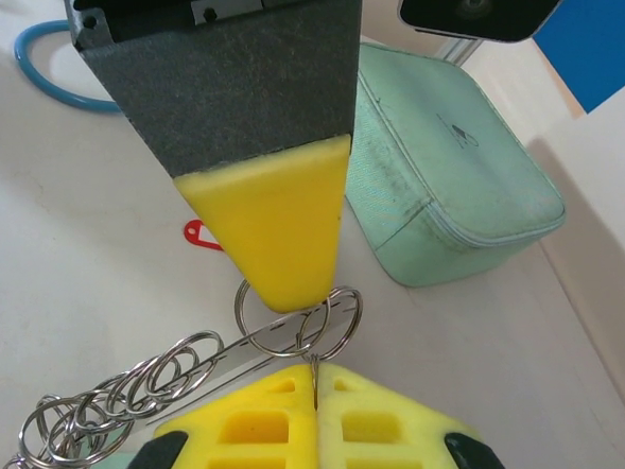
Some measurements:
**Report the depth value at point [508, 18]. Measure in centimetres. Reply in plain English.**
The photo places point [508, 18] at a depth of 12.4 centimetres.

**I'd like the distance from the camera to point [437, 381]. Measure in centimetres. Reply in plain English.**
The depth of point [437, 381] is 36.5 centimetres.

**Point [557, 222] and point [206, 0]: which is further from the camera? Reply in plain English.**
Checking point [557, 222] against point [206, 0], the farther from the camera turns out to be point [557, 222].

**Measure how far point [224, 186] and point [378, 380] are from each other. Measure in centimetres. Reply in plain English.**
distance from point [224, 186] to point [378, 380] is roughly 29.6 centimetres

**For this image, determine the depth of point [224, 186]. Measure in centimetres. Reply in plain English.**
The distance between the camera and point [224, 186] comes out to 7.7 centimetres.

